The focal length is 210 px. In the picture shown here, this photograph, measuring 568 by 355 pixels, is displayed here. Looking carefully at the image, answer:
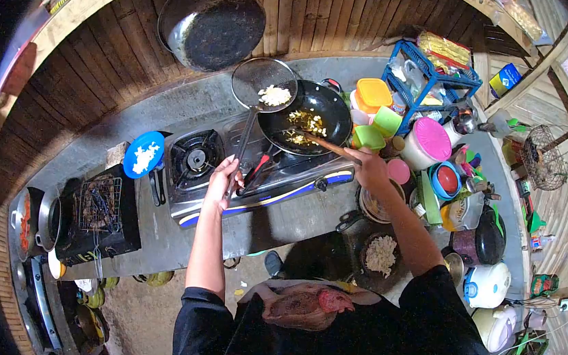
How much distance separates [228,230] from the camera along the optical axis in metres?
0.764

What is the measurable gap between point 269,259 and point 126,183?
0.996 m

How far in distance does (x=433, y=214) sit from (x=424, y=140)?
322mm

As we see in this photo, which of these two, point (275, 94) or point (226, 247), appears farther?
point (226, 247)

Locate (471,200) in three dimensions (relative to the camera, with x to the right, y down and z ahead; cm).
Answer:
(75.4, 8.3, 59.6)

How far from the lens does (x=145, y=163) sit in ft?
2.442

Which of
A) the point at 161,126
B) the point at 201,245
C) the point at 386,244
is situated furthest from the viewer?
the point at 161,126

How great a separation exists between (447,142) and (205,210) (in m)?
0.944

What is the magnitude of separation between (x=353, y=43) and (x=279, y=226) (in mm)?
771

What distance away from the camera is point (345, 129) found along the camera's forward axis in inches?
26.33

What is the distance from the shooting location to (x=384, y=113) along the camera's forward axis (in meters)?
0.771

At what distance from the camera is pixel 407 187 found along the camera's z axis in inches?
31.66

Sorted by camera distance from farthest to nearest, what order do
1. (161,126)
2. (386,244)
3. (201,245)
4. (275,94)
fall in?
(161,126) > (386,244) > (275,94) > (201,245)

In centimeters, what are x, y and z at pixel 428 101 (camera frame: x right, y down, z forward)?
(61.5, -34.5, 71.3)

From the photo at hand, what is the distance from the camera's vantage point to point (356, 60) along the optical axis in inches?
29.45

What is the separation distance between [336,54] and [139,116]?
0.824 m

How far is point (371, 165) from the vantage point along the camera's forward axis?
457mm

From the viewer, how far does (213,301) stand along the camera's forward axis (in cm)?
33.1

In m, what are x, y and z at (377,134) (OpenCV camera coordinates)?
(0.360, -0.170, 0.750)

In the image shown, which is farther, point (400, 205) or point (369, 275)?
point (369, 275)

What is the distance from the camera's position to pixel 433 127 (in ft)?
2.349

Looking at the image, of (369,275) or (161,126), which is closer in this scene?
(369,275)

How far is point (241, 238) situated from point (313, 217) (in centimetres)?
28.5
